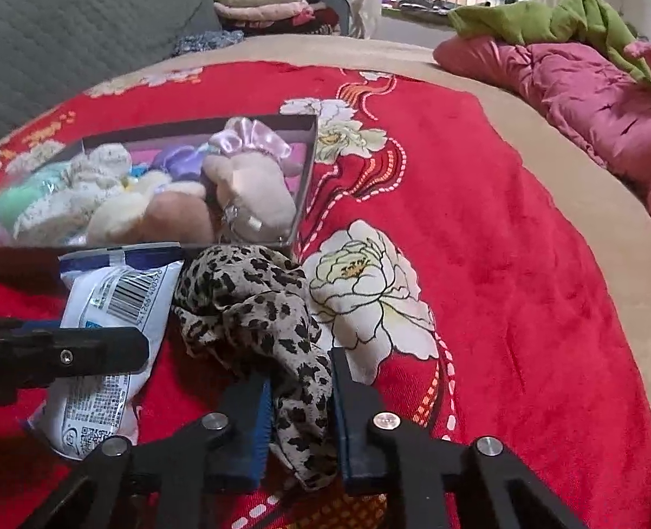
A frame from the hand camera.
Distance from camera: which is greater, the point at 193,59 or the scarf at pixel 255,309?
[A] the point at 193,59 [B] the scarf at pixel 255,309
[A]
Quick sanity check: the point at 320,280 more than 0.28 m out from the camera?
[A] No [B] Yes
[A]
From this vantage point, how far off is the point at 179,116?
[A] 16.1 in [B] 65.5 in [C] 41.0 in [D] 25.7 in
[A]
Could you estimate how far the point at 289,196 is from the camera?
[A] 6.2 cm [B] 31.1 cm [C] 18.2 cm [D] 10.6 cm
[C]
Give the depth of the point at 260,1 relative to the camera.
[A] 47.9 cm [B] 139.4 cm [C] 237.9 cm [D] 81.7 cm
[B]
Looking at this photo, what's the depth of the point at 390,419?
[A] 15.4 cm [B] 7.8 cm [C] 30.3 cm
[B]
